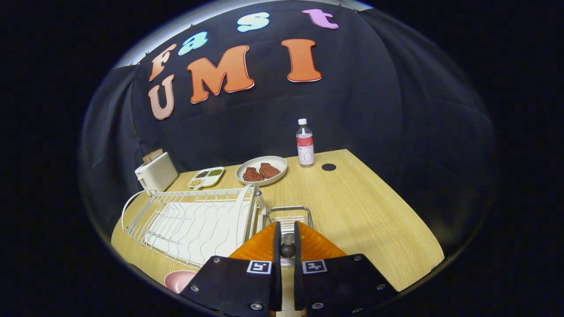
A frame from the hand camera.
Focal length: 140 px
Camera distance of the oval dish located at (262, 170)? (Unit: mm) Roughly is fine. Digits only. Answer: 505
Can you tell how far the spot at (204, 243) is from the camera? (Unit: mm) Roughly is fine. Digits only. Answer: 225
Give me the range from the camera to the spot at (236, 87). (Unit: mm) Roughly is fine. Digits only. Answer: 524
